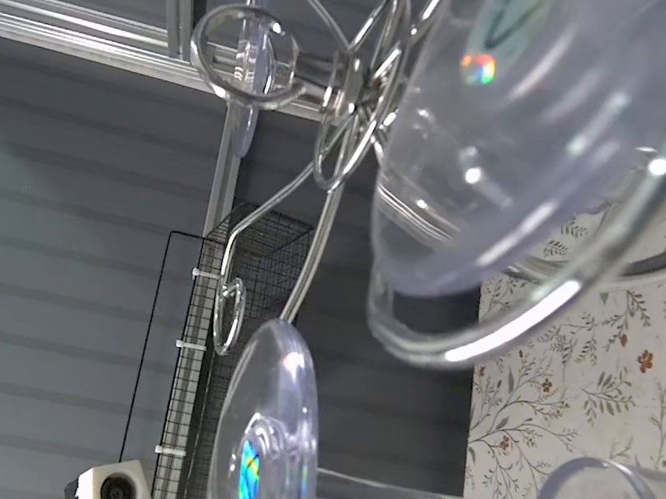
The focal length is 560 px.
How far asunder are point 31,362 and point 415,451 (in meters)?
0.512

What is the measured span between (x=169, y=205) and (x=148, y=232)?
4.5cm

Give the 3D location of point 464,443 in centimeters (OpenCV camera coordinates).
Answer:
(18.0, 25.8, 76.9)

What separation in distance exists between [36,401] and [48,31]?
464mm

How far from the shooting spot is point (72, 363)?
66.2 centimetres

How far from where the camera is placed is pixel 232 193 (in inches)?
30.11

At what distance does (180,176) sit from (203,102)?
0.365 feet

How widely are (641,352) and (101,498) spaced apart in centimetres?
43.1

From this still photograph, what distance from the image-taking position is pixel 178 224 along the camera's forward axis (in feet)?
2.451

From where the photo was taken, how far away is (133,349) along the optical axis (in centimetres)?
68.6

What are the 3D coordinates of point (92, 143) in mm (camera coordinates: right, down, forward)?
(-328, -131, 749)

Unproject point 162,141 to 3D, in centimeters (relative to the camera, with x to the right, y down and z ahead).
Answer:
(-23.9, -13.6, 77.5)

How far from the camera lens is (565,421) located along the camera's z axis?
0.544m

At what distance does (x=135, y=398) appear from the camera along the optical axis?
66.8 centimetres

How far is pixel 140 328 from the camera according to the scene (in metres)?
0.695

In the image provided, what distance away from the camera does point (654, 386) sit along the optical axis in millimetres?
455

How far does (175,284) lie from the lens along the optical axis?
72.0cm

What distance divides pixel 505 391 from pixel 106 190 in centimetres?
56.2
